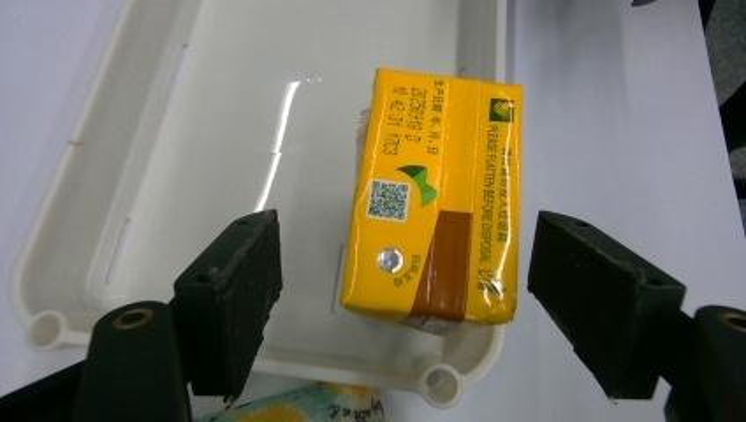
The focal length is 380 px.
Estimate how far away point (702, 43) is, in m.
0.235
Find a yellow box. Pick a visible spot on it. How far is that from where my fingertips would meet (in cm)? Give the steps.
Where the fingertips would meet: pixel (405, 236), depth ≈ 11.4 cm
Yellow box: pixel (431, 268), depth ≈ 8.7 cm
Ahead = object depth − fingertip depth = 8.7 − 11.4 = -2.7 cm
Right of the fingertips ≈ 0.4 cm
Down from the fingertips ≈ 0.6 cm
Distance = √(ahead² + right² + down²) = √((-2.7)² + 0.4² + 0.6²) = 2.8 cm
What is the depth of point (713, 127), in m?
0.218
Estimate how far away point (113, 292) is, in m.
0.198
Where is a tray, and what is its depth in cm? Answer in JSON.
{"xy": [213, 136], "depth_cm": 22.5}
